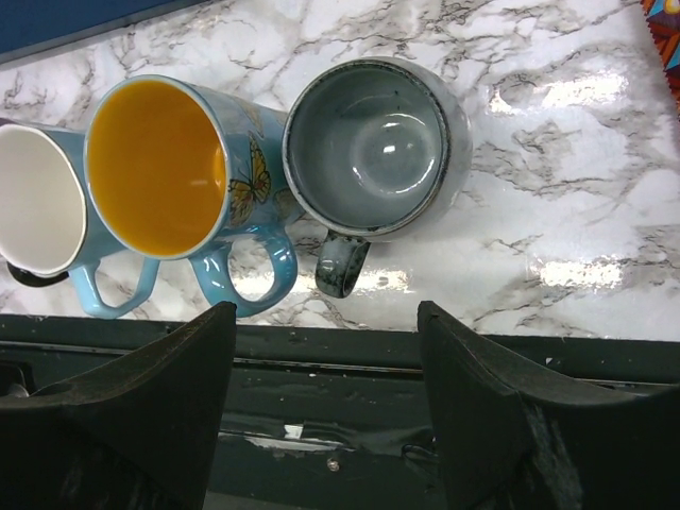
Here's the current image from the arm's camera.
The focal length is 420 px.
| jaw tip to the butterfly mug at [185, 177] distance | 0.146 m. |
